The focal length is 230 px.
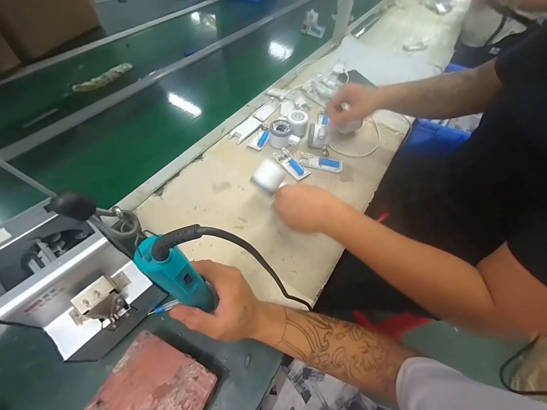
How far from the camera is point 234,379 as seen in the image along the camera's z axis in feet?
1.119

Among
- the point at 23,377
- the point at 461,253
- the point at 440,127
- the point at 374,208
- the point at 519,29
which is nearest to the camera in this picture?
the point at 23,377

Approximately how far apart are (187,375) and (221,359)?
2.21 inches

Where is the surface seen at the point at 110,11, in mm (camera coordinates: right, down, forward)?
(-780, -929, 1109)

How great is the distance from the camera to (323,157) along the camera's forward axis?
1.909ft

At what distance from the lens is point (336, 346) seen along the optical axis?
1.109ft

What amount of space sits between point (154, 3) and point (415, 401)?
175.6 cm

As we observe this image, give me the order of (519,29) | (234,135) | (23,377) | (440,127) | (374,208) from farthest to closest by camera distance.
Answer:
(519,29), (440,127), (374,208), (234,135), (23,377)

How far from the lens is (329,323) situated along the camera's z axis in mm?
360

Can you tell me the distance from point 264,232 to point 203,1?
4.533 ft

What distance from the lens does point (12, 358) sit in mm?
331

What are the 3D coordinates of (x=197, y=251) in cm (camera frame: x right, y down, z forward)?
(-14.7, 9.0, 44.7)

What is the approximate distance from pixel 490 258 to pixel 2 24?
133.1 cm

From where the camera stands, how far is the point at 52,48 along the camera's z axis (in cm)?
84.8

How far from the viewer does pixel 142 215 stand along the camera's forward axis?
0.479 m

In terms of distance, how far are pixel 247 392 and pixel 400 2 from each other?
191.6cm

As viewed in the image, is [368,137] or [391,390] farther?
[368,137]

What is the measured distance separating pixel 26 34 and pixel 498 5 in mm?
1891

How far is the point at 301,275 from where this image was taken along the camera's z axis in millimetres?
429

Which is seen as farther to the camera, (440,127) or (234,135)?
(440,127)

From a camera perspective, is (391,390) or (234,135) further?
(234,135)

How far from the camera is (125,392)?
0.296 m

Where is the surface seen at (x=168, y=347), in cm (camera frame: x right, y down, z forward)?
(-14.8, 20.0, 32.4)
